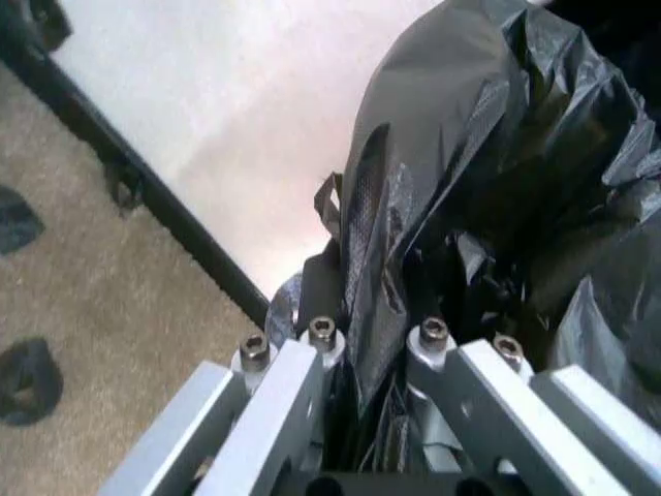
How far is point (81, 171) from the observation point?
0.415m

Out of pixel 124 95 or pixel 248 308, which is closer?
pixel 124 95

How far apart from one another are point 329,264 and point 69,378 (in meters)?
0.386

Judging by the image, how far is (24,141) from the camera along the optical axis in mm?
374

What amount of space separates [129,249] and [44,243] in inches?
3.53

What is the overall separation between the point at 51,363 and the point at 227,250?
0.750 ft

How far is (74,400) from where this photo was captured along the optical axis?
36.0 cm

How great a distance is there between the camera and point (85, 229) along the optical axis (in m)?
0.405

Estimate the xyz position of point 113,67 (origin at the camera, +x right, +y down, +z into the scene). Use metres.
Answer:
(-0.242, -0.155, 0.370)

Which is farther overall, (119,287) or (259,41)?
(119,287)

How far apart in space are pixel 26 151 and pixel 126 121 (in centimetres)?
10.6

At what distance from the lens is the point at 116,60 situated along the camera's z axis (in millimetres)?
364

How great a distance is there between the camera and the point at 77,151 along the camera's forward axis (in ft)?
1.368

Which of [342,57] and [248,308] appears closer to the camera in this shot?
[342,57]

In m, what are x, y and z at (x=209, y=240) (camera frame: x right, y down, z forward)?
(-0.178, -0.012, 0.496)

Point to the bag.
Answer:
[399,278]

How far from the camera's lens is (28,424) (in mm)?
326

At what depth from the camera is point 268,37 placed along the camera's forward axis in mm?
323
